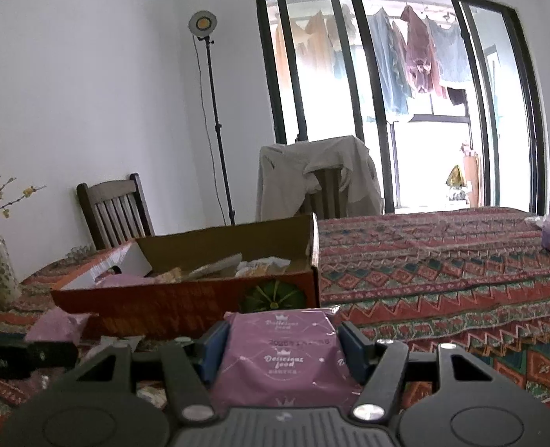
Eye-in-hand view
> Is point 123,415 more remote from the camera than point 66,148?
No.
> What's the depth to point 136,179, in centimetres? Round it.
123 cm.
> How far is point 298,209 from where the picture was taken, in centimetres? Round it.
125 cm.
> What distance separates point 336,155 from the camera, in centimetres? Round it.
117 cm.
> Checking: how far is point 356,277 from point 136,179, in centimetres? Round it.
118 cm.
